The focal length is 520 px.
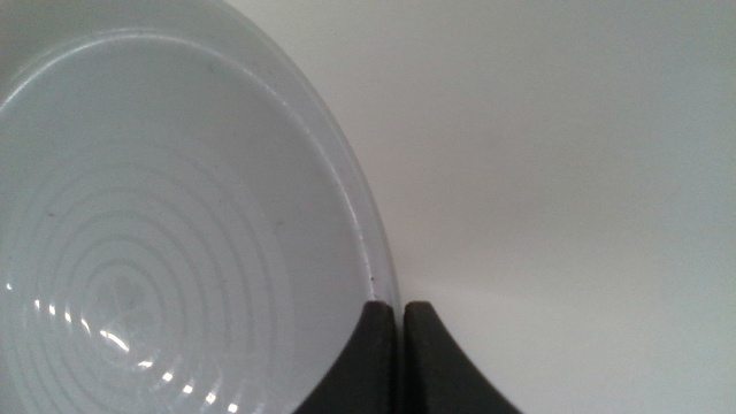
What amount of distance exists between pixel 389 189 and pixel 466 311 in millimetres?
73

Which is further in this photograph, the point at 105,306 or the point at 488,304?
the point at 488,304

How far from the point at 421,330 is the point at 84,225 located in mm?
108

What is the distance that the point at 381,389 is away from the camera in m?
0.081

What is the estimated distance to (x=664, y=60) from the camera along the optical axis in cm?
25.6

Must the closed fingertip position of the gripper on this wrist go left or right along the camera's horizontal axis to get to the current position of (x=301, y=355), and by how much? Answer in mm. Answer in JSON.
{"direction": "left", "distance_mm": 24}

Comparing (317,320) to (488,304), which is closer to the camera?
(317,320)

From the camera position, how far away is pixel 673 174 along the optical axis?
9.71 inches

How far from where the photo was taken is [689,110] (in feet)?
0.819

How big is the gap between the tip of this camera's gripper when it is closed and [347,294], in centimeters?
2.2

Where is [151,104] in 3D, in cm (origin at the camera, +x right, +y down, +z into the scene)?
(-6.1, -2.9, 14.7)

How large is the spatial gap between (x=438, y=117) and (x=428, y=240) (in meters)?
0.066

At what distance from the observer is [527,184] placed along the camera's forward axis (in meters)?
0.260

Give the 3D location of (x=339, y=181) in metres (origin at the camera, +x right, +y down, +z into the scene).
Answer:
(-0.015, -0.013, 0.282)

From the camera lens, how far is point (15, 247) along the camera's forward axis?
15.7 cm

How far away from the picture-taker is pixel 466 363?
0.291 feet

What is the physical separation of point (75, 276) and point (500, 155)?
0.195 meters

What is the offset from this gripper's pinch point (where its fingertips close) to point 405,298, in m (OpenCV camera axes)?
(0.012, 0.015, 0.144)

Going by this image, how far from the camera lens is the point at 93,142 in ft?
0.495

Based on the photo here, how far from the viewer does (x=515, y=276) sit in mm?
253

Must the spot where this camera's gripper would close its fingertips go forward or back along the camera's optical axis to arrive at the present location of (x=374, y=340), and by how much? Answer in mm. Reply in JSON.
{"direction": "back", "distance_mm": 23}

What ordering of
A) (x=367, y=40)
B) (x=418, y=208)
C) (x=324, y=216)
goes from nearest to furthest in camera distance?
(x=324, y=216) < (x=418, y=208) < (x=367, y=40)

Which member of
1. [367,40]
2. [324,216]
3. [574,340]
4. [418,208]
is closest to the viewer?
[324,216]

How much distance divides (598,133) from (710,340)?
0.347 feet

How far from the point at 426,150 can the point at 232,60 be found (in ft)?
0.484

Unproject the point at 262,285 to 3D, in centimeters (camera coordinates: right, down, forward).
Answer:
(-2.9, 2.2, 14.1)

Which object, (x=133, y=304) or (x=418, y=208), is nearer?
(x=133, y=304)
